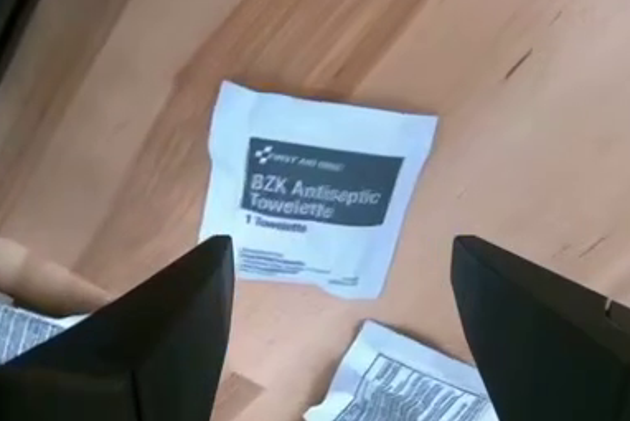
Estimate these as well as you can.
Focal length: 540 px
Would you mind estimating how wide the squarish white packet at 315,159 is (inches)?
1.9 inches

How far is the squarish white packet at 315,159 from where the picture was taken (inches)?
5.0 inches

